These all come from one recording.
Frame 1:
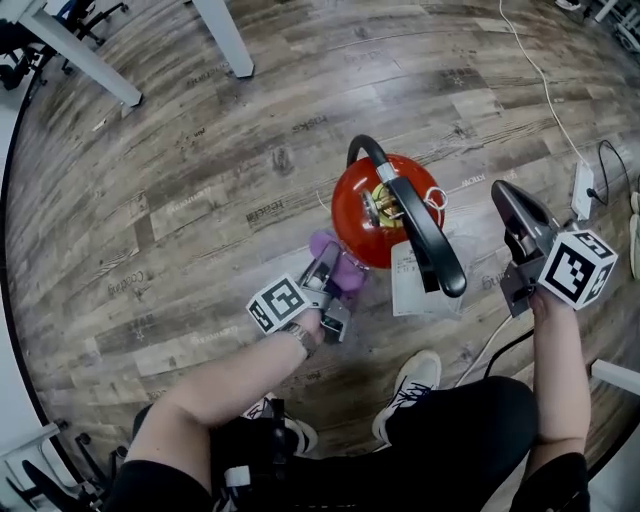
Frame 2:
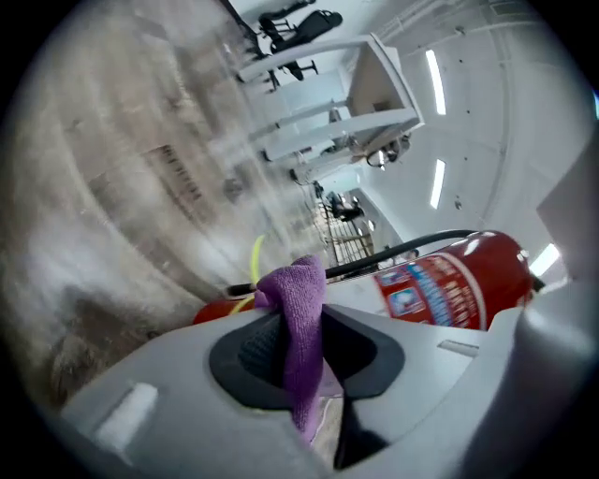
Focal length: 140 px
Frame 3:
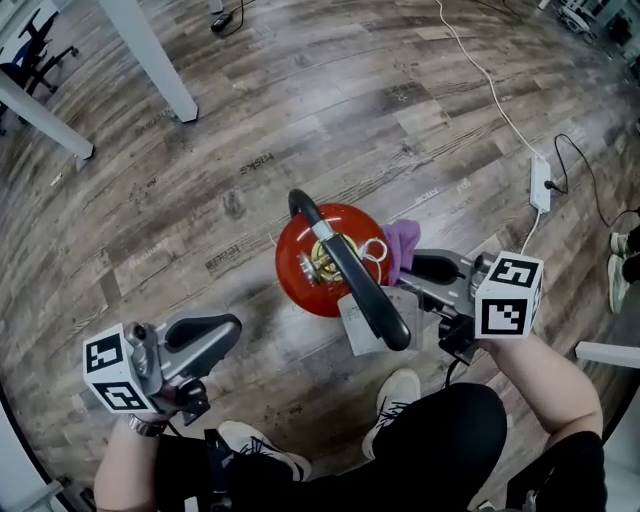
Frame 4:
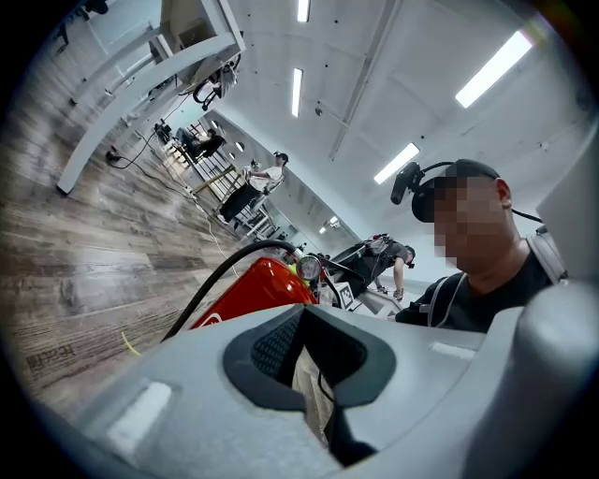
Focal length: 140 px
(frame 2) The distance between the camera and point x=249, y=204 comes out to 36.7 cm.
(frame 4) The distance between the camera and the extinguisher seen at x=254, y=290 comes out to 18.4 cm.
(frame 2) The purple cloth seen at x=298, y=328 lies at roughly 8.2 cm from the camera.
